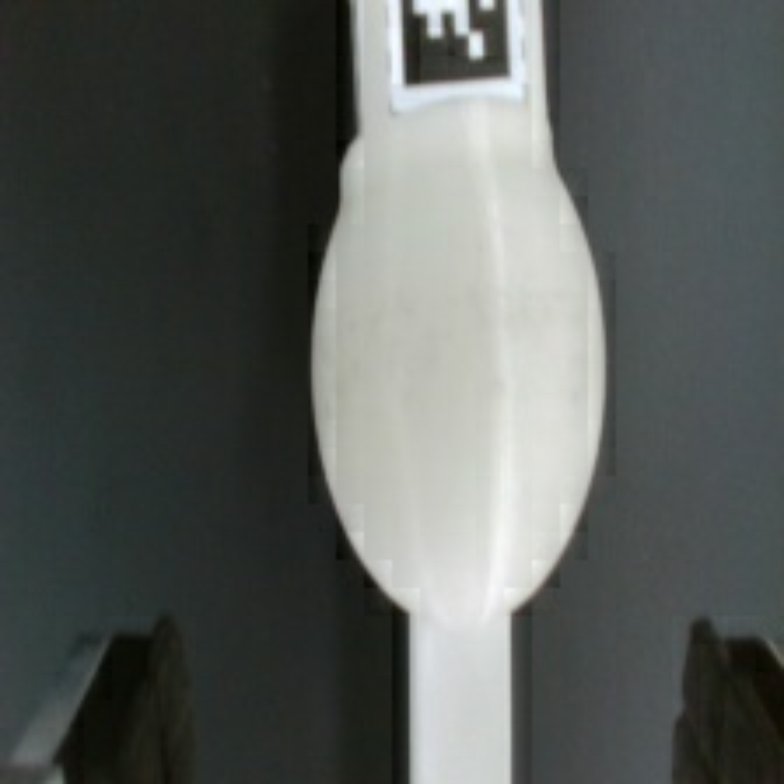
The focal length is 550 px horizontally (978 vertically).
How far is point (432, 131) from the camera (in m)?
0.098
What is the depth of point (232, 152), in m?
0.143
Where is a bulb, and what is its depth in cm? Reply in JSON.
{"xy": [456, 386], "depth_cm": 9.1}
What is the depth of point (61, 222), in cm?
14.2
